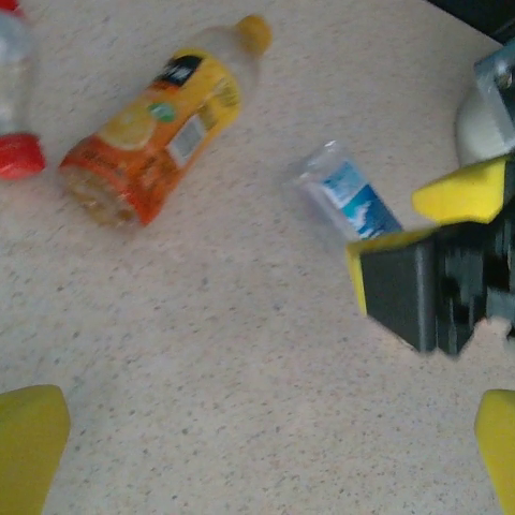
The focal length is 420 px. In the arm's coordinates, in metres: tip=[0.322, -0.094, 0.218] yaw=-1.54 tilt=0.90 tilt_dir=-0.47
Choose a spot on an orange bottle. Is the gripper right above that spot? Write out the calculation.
Orange bottle: pixel (162, 118)
Where the gripper would land: (105, 389)
Error right in the picture ~ 0.006 m
Error up in the picture ~ 0.162 m
Picture right, in the arm's axes = (cos(yaw), sin(yaw)) = (cos(-1.54), sin(-1.54)) = (0.031, -1.000)
Picture up, in the arm's axes = (-sin(yaw), cos(yaw)) = (1.000, 0.031)
Move = error right * picture right + error up * picture up = 0.006 * (0.031, -1.000) + 0.162 * (1.000, 0.031) = (0.162, -0.001) m
Goal = tip + move = (0.322, -0.094) + (0.162, -0.001) = (0.484, -0.095) m
Length of the move = sqrt(0.162**2 + (-0.001)**2) = 0.162 m
Lined up (within 0.02 m)? 0.162 >= 0.02, so no
